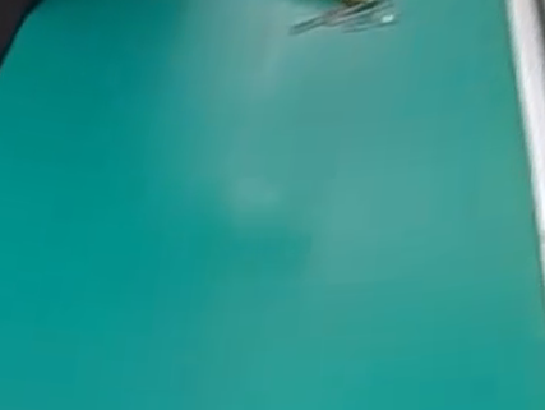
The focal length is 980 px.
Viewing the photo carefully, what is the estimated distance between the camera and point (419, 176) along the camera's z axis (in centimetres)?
73.8

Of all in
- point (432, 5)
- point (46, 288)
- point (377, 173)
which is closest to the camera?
point (432, 5)

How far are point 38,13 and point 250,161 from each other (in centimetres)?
19.5

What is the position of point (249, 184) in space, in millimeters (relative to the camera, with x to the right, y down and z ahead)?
(-18, -16, 760)

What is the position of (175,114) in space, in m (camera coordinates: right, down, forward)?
(-0.073, -0.068, 0.737)

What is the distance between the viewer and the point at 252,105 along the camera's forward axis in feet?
2.385

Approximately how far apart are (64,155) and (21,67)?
94mm

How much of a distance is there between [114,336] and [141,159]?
169 mm

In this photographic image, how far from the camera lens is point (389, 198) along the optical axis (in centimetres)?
74.5

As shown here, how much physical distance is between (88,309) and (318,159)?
0.822 ft

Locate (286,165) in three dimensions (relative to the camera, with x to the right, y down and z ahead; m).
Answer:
(0.010, -0.030, 0.745)

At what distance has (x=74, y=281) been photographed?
820 mm

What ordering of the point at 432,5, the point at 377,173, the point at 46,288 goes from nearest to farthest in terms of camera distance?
the point at 432,5
the point at 377,173
the point at 46,288

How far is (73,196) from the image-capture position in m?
0.776

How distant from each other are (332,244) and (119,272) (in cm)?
17.7

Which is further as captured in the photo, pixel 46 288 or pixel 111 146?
pixel 46 288

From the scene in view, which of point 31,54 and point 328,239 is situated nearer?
point 31,54

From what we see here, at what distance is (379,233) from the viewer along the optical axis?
77.0cm

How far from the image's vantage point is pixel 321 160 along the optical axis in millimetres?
733

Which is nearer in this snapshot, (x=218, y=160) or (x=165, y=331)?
(x=218, y=160)

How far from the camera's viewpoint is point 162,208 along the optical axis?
0.777 meters

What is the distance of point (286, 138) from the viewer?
733 millimetres

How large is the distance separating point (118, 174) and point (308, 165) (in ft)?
0.485
